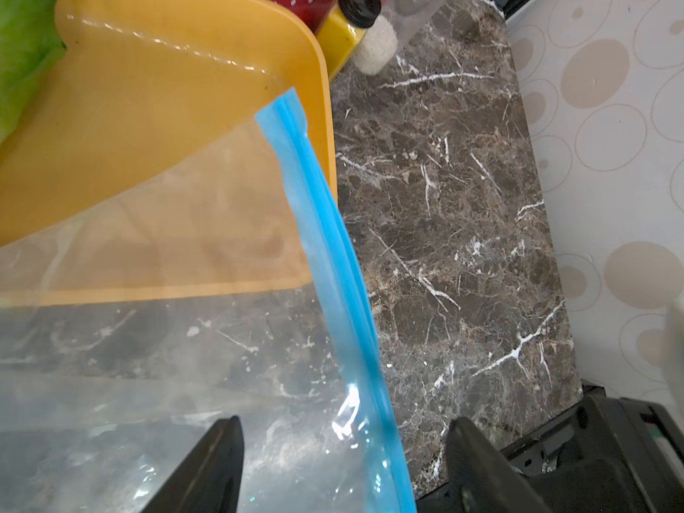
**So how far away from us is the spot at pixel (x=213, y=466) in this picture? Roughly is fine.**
Somewhere near 8 cm.

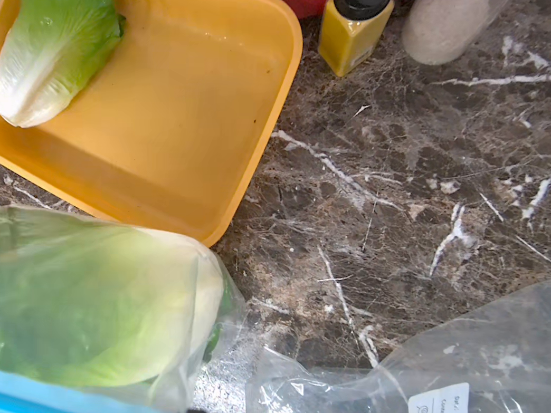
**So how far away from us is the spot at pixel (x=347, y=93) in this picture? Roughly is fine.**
Somewhere near 42 cm.

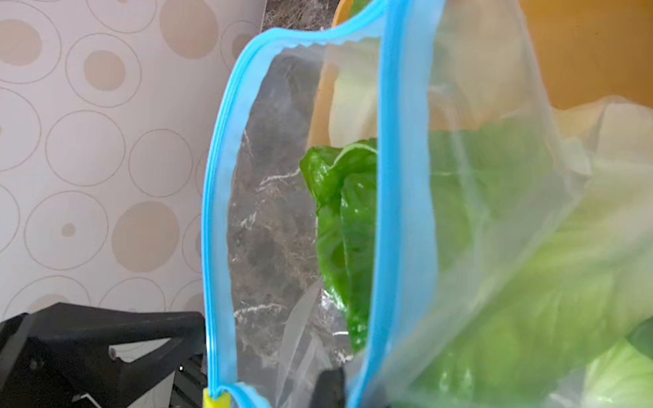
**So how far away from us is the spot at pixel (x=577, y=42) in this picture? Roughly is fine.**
Somewhere near 36 cm.

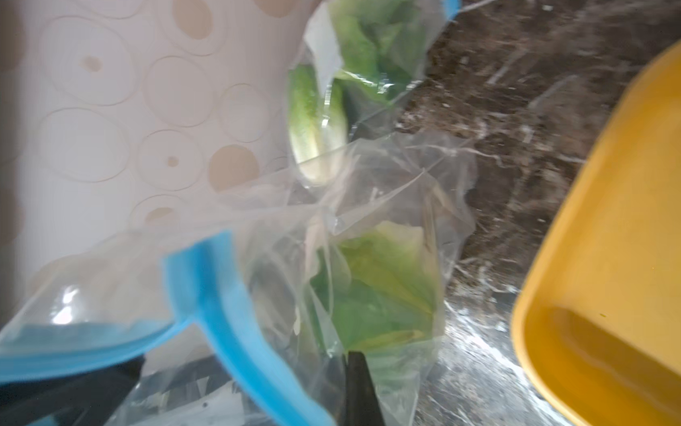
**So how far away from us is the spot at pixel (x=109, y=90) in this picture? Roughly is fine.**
Somewhere near 41 cm.

